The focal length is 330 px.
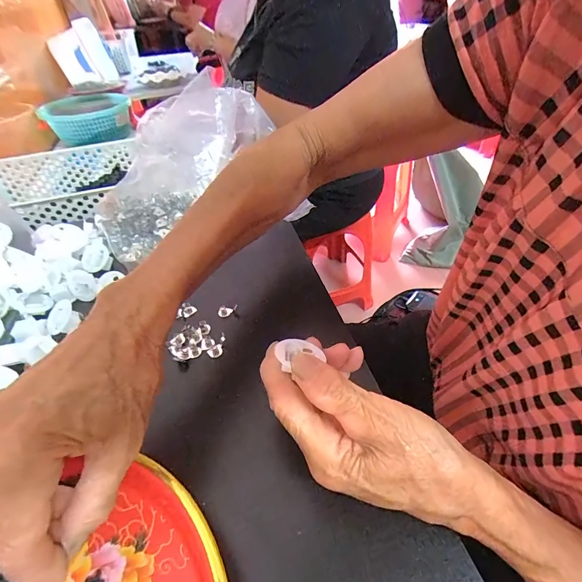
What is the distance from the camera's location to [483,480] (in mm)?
160

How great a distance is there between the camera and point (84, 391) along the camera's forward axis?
15.3 cm

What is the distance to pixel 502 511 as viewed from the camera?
157 mm

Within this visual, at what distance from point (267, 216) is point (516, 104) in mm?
182

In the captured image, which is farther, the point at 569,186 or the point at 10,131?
the point at 10,131

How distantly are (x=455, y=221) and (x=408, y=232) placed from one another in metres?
0.25

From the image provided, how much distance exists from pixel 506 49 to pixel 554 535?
0.27 metres

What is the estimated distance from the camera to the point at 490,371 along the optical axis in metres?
0.26

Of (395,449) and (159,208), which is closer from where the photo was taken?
(395,449)

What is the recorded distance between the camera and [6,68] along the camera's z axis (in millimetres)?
1177

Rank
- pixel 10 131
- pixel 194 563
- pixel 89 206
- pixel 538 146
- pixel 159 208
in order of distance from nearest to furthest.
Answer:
1. pixel 194 563
2. pixel 538 146
3. pixel 159 208
4. pixel 89 206
5. pixel 10 131

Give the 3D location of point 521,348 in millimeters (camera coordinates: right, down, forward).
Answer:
(158, 40, 226)

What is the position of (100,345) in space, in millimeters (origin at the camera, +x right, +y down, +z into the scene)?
(-98, 28, 169)

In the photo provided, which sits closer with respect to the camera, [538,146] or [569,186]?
[569,186]

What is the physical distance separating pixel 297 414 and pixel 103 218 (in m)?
0.35

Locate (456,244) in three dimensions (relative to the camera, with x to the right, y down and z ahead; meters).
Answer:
(0.741, -0.207, 1.473)

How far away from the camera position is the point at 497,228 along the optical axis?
236mm

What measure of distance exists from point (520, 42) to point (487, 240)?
121mm

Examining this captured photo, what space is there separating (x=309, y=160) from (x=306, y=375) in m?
0.19

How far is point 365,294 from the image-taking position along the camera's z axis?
1.27 metres

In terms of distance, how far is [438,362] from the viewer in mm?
396

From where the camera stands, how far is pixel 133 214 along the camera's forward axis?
0.41 metres

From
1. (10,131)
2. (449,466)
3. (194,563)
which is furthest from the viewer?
(10,131)
